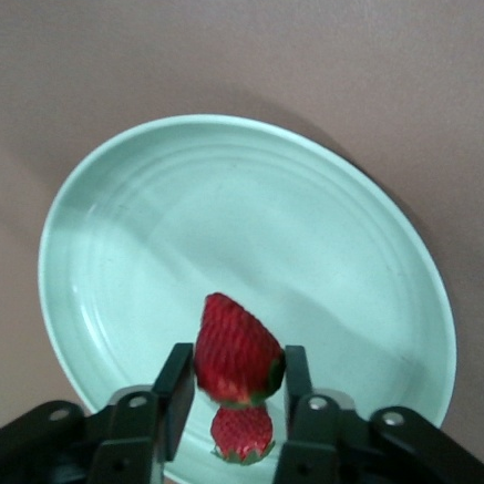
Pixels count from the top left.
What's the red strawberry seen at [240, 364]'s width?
3.1 centimeters
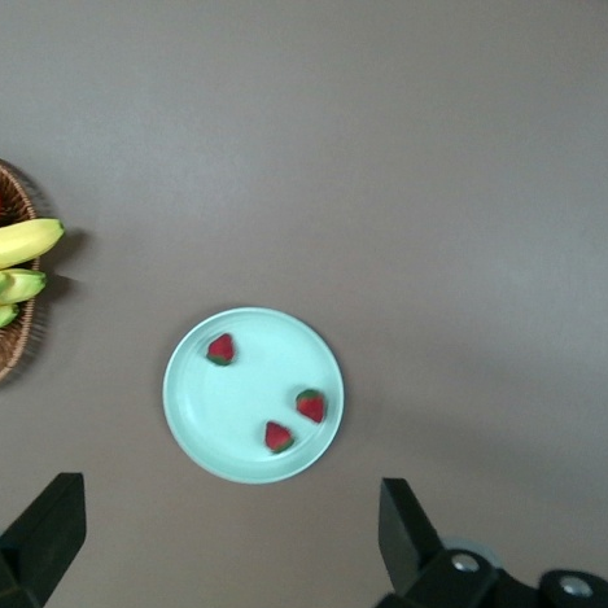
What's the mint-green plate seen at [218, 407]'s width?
19.8 centimeters
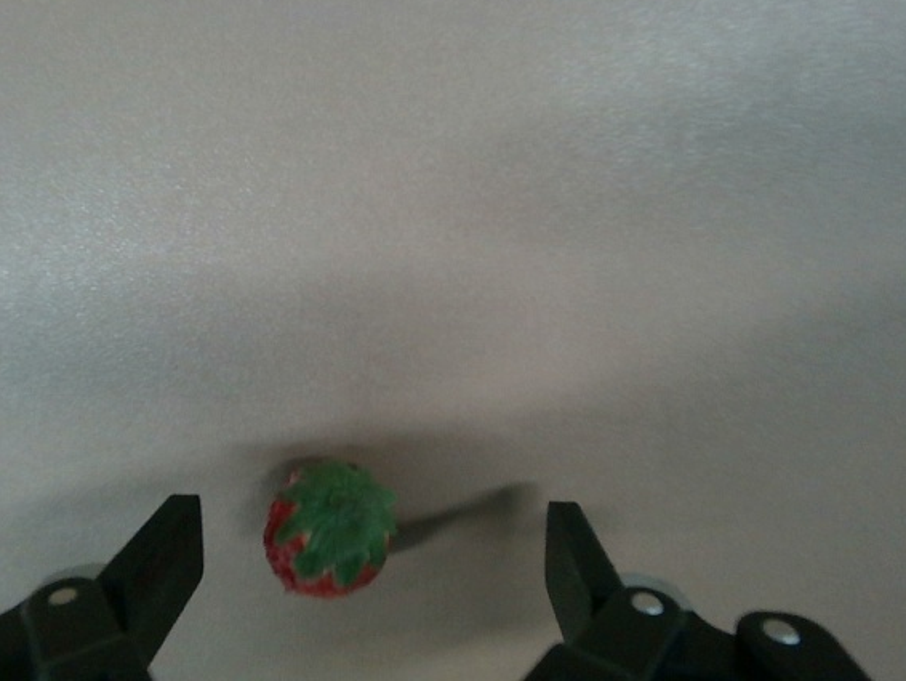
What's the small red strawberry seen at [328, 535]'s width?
2.9 centimeters
